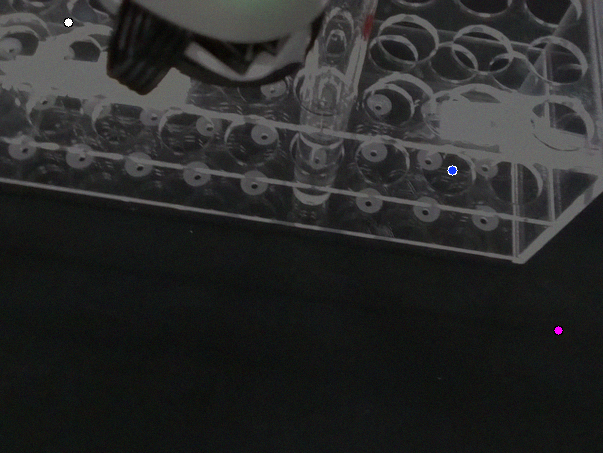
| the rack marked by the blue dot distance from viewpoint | 224 mm |
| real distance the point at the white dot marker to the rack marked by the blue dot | 149 mm |
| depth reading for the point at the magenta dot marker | 223 mm |
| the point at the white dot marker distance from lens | 201 mm |
